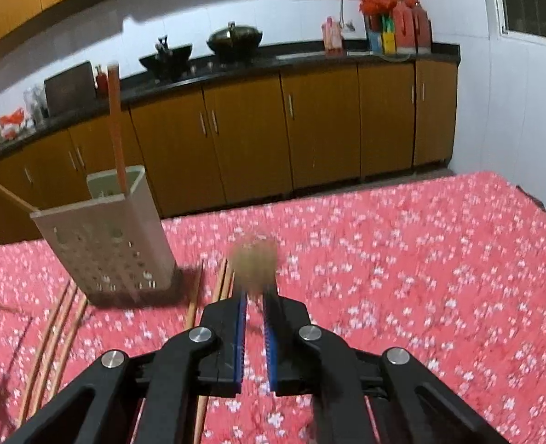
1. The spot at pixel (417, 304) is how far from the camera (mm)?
Its depth is about 259 mm.
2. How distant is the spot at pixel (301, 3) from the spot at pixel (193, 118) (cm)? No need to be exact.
Straight line: 114 cm.
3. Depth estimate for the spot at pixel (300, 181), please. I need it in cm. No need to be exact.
I'd estimate 159 cm.
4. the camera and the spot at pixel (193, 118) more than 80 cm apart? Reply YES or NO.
YES
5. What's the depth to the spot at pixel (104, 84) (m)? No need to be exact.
About 1.48 m.
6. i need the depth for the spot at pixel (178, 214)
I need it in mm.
1575 mm.
